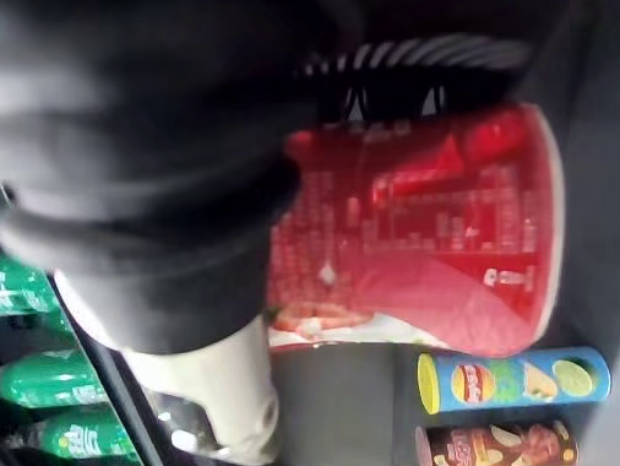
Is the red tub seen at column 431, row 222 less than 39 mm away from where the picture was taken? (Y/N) N
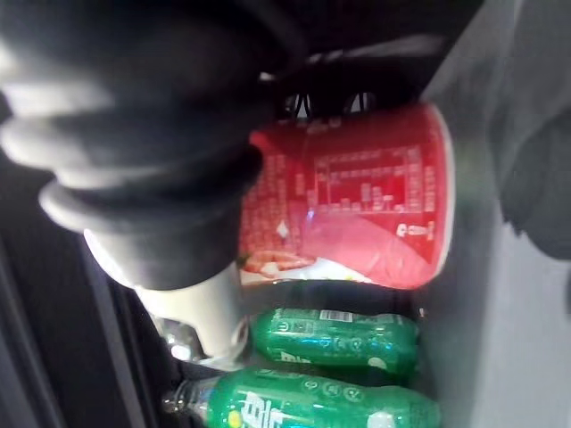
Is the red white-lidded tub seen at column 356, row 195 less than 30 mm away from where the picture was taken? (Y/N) N
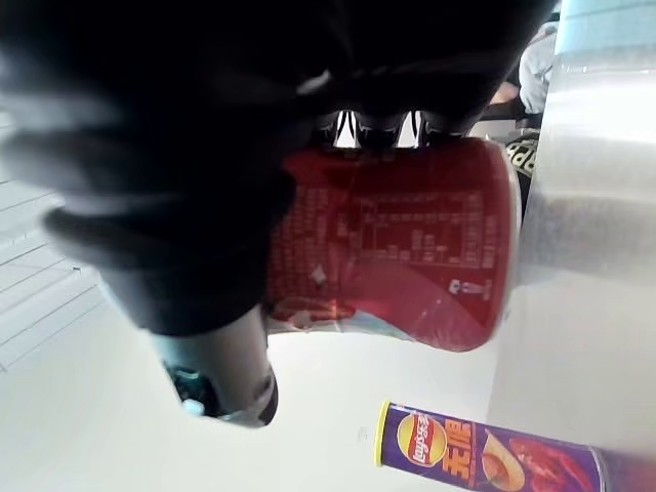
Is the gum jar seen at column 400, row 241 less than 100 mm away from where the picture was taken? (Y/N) Y
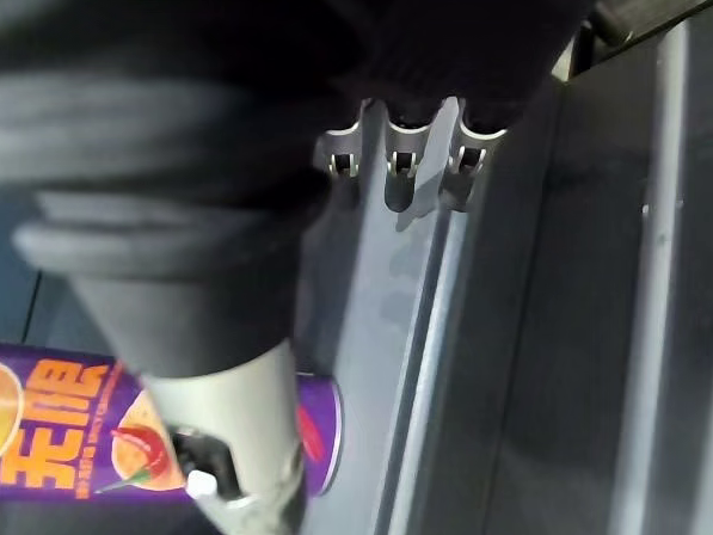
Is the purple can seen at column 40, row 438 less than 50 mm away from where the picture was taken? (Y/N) N
